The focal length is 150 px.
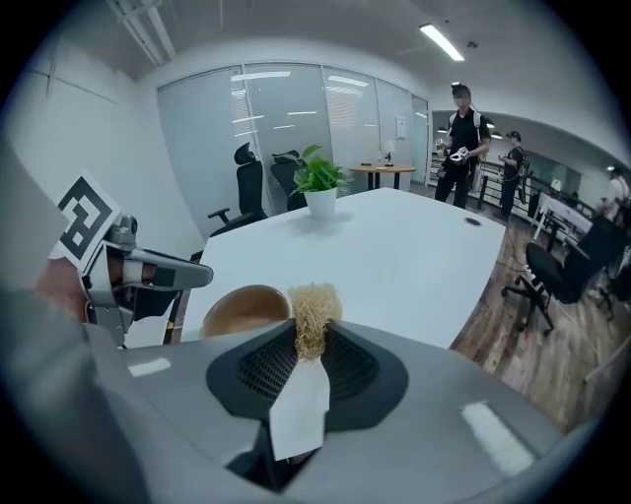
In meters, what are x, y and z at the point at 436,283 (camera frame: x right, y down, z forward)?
(0.205, 0.060, 0.206)

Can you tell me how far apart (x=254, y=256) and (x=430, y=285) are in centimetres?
36.8

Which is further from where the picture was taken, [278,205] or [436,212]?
[278,205]

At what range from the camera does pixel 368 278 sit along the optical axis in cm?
24.6

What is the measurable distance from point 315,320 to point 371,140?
2977mm

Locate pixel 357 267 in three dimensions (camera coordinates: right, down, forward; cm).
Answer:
(8.1, 3.6, 27.2)

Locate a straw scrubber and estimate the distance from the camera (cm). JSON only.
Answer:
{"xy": [314, 311], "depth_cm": 9.6}

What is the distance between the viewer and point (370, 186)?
2.104m

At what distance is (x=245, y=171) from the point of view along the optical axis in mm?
1256

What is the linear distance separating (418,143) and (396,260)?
407.2 centimetres

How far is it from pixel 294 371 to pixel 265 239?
0.338 m

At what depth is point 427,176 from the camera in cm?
312.5

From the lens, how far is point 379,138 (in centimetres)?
218.6

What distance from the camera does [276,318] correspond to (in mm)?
189

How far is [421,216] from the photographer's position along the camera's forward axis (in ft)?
1.353

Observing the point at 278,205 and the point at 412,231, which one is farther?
the point at 278,205

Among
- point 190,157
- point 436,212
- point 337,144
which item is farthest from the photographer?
point 337,144

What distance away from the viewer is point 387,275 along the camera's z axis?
24.4 cm
